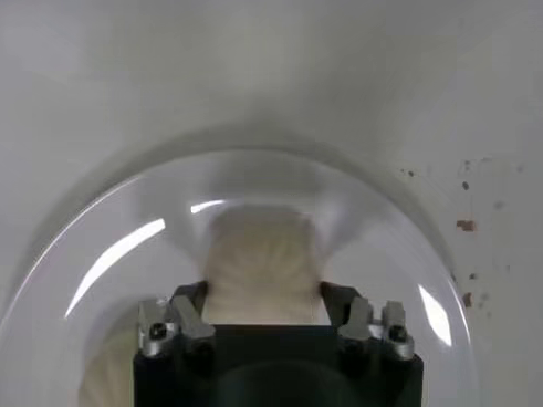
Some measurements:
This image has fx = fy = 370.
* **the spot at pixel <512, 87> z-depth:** 29.6 cm
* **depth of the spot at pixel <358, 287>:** 26.2 cm
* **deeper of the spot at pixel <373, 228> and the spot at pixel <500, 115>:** the spot at pixel <500, 115>
